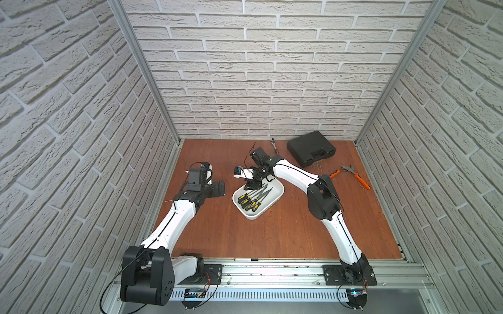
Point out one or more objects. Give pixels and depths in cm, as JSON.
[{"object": "black plastic tool case", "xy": [307, 149], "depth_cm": 113.9}, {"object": "aluminium base rail", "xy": [274, 282], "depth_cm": 75.2}]
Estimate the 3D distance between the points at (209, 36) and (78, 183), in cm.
71.9
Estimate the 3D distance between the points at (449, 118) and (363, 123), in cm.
50.2
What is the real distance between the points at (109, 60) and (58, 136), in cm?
34.9
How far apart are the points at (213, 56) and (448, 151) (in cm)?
100.3
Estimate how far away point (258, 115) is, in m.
1.130
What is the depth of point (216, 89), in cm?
100.2
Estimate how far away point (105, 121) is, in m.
0.671
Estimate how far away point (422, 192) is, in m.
0.775
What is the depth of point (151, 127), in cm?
98.2
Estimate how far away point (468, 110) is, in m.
0.604
